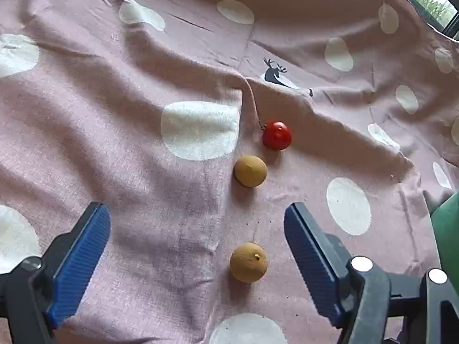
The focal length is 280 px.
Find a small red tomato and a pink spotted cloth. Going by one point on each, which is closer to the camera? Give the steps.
Small red tomato: at (276, 136), depth ≈ 26.6 cm
Pink spotted cloth: at (121, 76), depth ≈ 23.9 cm
Compare the depths: 23.9 < 26.6
Closer to the camera: pink spotted cloth
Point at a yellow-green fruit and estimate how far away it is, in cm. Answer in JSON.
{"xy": [247, 263], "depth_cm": 16.7}
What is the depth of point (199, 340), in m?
0.116
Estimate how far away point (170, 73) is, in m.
0.266
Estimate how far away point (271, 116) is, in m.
0.287
